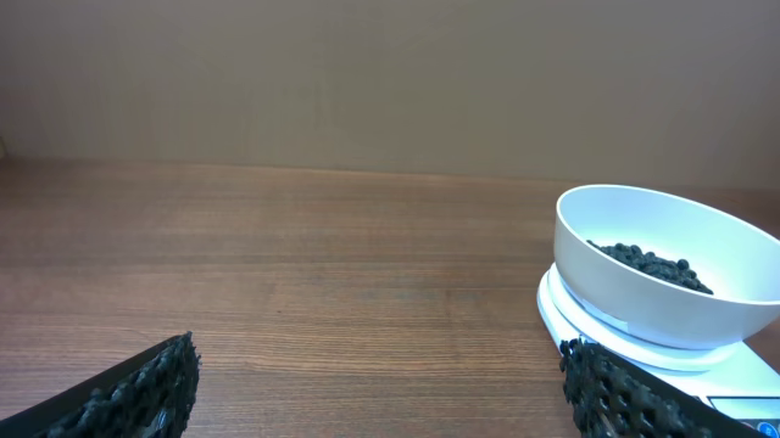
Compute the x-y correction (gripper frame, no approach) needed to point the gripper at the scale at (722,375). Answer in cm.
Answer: right 23.7 cm and down 15.1 cm
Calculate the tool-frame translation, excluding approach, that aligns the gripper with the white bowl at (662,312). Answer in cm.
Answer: right 17.2 cm and down 9.0 cm
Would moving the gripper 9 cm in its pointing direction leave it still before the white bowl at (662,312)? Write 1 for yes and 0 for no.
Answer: 1
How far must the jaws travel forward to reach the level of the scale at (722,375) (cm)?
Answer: 13.3 cm
